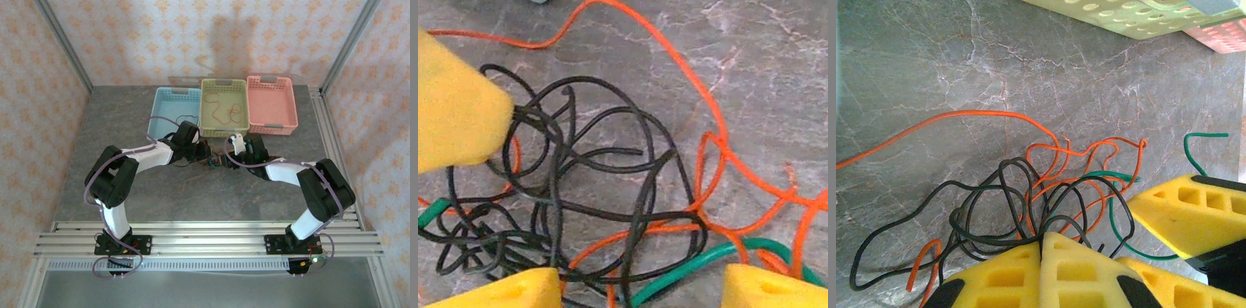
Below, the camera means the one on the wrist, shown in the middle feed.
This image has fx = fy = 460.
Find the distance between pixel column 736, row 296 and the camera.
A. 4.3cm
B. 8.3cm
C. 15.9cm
B. 8.3cm
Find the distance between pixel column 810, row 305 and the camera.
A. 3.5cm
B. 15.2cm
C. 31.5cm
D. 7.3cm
D. 7.3cm
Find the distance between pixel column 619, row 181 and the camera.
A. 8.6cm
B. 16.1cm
B. 16.1cm
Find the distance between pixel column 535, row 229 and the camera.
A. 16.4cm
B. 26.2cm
A. 16.4cm
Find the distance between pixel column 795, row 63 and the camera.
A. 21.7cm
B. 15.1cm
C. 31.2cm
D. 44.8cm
B. 15.1cm
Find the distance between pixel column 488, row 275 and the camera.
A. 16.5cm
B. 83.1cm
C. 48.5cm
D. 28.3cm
A. 16.5cm
